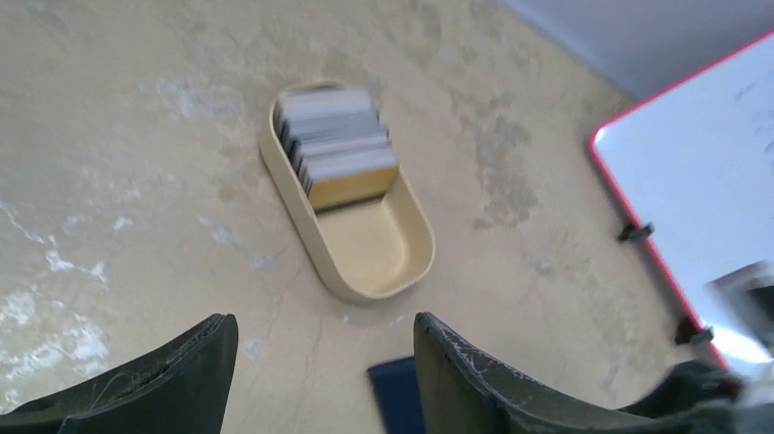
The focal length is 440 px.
- Does the end effector need a leftward or rightward shift to align with the tan tray seen at (368, 239)?
- Right
- Along the approach vector, what's the offset from the TCP to the tan tray seen at (368, 239)?
- 198mm
